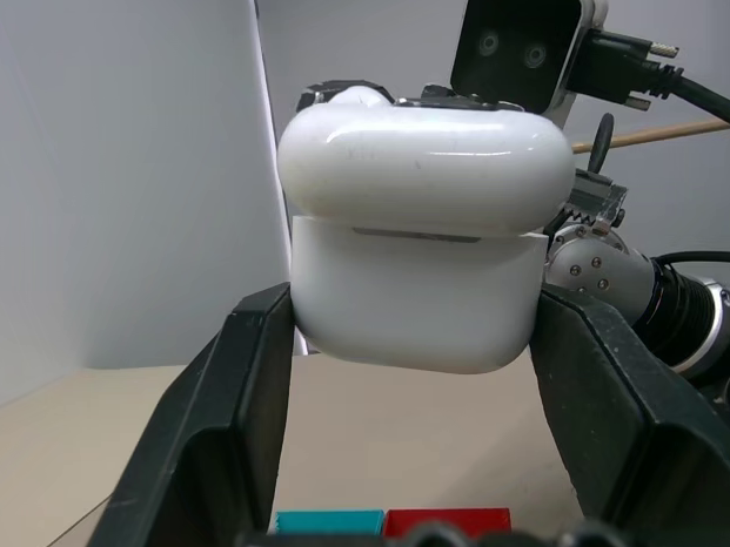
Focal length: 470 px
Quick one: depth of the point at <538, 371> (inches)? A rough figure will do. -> 4 inches, roughly.
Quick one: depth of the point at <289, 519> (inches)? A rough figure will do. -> 11 inches, roughly.
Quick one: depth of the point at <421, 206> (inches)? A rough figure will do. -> 3 inches, roughly.
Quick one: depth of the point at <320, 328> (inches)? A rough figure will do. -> 4 inches, roughly.
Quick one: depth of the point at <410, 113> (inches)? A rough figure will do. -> 3 inches, roughly.
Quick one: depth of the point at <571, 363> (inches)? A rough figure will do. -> 3 inches, roughly.
